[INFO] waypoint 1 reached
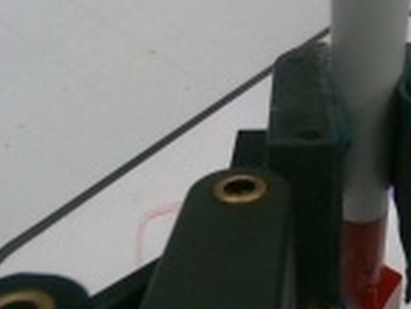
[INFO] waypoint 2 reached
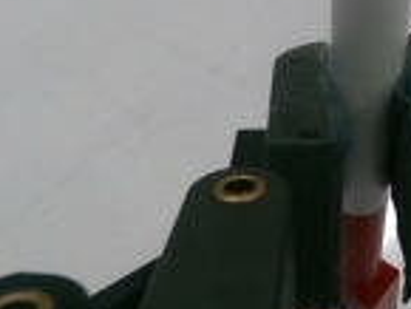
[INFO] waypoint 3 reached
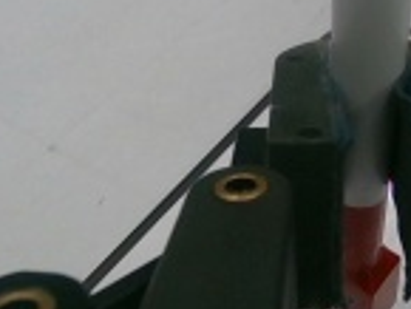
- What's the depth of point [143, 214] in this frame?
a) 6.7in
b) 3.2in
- a
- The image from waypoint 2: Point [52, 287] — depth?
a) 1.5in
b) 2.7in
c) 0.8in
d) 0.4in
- b
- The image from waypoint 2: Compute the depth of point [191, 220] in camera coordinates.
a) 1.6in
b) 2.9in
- b
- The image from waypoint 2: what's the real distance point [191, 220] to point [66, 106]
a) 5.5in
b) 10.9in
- a
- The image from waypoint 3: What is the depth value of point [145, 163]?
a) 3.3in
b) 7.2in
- b
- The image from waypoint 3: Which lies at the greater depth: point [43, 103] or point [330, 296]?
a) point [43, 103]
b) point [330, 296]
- a
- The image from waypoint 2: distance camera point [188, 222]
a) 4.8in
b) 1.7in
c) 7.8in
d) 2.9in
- d
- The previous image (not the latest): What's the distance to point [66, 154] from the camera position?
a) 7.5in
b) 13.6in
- a
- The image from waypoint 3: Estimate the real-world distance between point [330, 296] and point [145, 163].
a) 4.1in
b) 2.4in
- a
